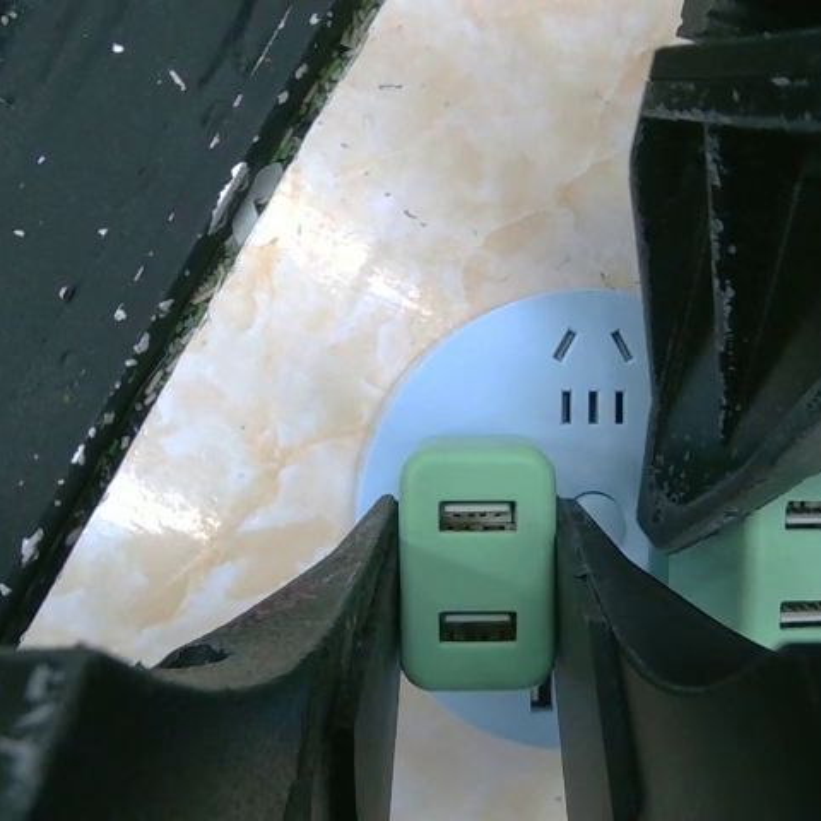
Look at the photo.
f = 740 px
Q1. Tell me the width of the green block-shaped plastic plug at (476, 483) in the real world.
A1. I'd put it at 2.4 cm.

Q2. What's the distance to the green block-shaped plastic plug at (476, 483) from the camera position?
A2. Around 11.9 cm.

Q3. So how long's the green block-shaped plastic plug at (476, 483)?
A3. It measures roughly 4.0 cm.

